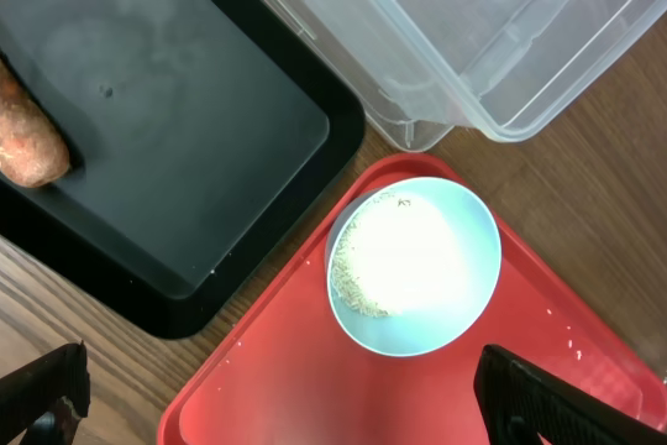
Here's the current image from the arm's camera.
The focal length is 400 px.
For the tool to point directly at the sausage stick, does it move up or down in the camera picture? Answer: up
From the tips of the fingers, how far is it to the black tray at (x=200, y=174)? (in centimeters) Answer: 18.6cm
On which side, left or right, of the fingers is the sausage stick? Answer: left
